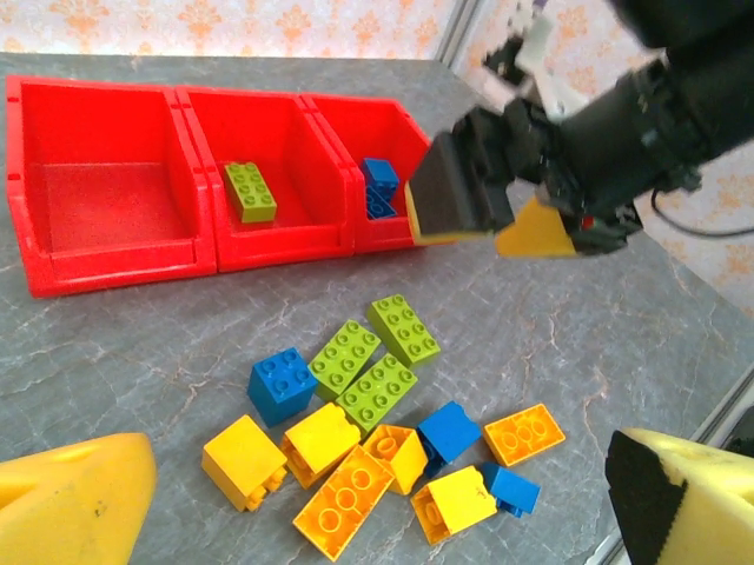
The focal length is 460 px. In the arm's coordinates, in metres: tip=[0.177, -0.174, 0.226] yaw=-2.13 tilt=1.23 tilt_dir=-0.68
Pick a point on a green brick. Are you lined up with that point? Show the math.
Green brick: pixel (249, 192)
Spot straight below the gripper: below the picture
Offset right in the picture ≈ -0.062 m
Offset up in the picture ≈ 0.321 m
Picture right, in the arm's axes = (cos(yaw), sin(yaw)) = (cos(-2.13), sin(-2.13)) = (-0.531, -0.848)
Picture up, in the arm's axes = (-sin(yaw), cos(yaw)) = (0.848, -0.531)
Move = offset right × picture right + offset up × picture up = -0.062 × (-0.531, -0.848) + 0.321 × (0.848, -0.531) = (0.305, -0.118) m
New position = tip + move = (0.177, -0.174) + (0.305, -0.118) = (0.482, -0.292) m
Length of the move = √(0.305² + (-0.118)²) = 0.327 m
Lined up (within 0.02 m)? 0.327 ≥ 0.02, so no
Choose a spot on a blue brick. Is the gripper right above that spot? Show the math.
Blue brick: pixel (378, 187)
Spot straight below the gripper: below the picture
Offset right in the picture ≈ 0.064 m
Offset up in the picture ≈ 0.373 m
Picture right, in the arm's axes = (cos(yaw), sin(yaw)) = (cos(-2.13), sin(-2.13)) = (-0.531, -0.848)
Picture up, in the arm's axes = (-sin(yaw), cos(yaw)) = (0.848, -0.531)
Move = offset right × picture right + offset up × picture up = 0.064 × (-0.531, -0.848) + 0.373 × (0.848, -0.531) = (0.282, -0.252) m
New position = tip + move = (0.177, -0.174) + (0.282, -0.252) = (0.459, -0.426) m
Length of the move = √(0.282² + (-0.252)²) = 0.378 m
Lined up (within 0.02 m)? 0.378 ≥ 0.02, so no
